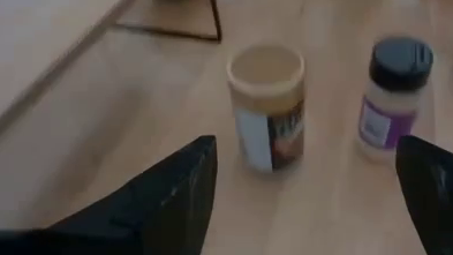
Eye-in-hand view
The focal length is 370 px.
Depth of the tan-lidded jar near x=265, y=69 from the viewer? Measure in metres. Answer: It's 0.271 m away.
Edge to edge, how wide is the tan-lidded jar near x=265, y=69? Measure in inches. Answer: Around 2.1 in, I'd say.
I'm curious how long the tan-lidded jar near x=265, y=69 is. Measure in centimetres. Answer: close to 10.7 cm
